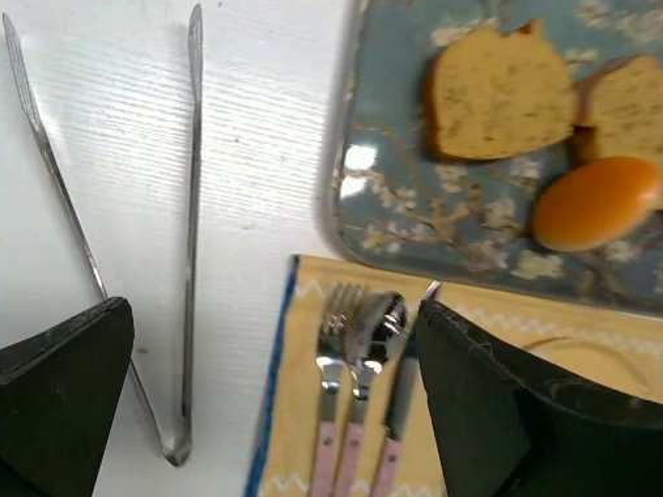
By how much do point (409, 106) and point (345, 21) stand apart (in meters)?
0.072

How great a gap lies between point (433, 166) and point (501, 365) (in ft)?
0.952

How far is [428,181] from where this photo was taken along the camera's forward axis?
14.64 inches

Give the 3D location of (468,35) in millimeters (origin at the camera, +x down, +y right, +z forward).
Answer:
(-141, 91, 348)

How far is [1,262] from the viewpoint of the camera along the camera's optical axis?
28.2 centimetres

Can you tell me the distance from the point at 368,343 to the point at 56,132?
23.4cm

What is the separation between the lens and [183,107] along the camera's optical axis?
313 mm

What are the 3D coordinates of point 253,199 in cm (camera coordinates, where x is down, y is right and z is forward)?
(-3.2, -5.1, 33.1)

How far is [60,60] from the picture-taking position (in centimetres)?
28.7

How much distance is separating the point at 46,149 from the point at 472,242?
29.3 centimetres

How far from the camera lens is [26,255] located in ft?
0.941

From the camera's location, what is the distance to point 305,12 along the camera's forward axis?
336 millimetres

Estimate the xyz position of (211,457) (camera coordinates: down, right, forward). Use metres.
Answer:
(0.138, -0.079, 0.331)

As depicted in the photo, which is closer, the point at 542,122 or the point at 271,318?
the point at 271,318

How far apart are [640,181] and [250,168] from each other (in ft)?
0.829

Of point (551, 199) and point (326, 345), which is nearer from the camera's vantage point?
point (326, 345)

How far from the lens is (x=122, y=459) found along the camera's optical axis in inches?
12.26

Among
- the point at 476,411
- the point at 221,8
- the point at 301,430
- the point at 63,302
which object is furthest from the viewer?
the point at 301,430

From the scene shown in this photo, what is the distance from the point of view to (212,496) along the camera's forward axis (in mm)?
332

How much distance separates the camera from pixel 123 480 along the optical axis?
1.025ft

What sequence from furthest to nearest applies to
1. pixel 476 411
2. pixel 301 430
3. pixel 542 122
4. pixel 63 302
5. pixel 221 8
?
pixel 542 122
pixel 301 430
pixel 221 8
pixel 63 302
pixel 476 411

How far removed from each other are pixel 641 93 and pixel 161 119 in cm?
34.5

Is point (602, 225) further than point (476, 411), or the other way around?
point (602, 225)
